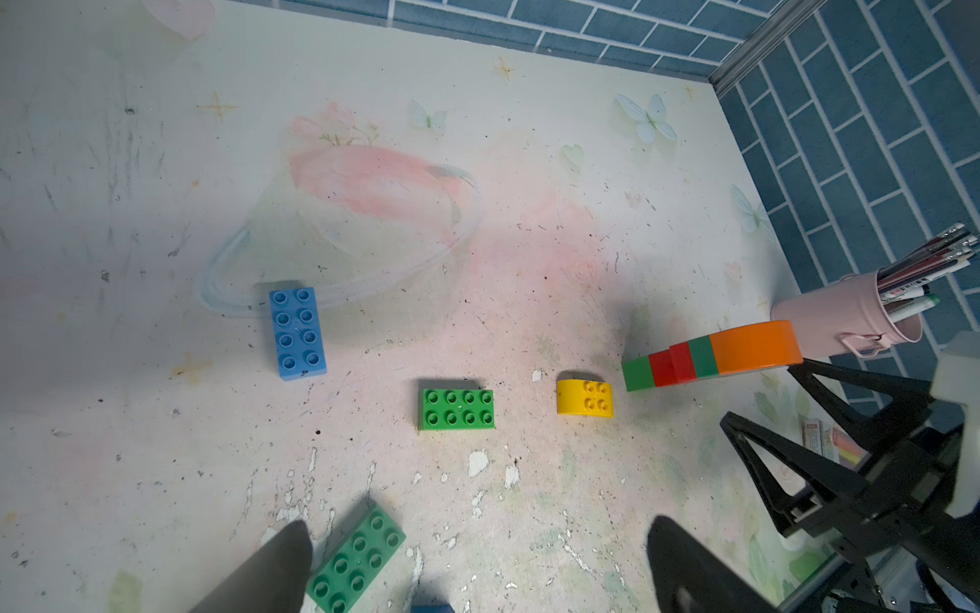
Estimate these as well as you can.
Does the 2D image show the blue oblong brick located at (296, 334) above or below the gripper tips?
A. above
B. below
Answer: A
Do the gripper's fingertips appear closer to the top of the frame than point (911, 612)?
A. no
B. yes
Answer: B
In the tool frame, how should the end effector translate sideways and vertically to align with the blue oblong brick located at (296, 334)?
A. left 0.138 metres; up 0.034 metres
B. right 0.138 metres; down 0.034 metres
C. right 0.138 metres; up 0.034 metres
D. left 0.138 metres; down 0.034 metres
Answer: D
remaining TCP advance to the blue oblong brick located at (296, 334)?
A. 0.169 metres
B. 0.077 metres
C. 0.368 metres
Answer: A
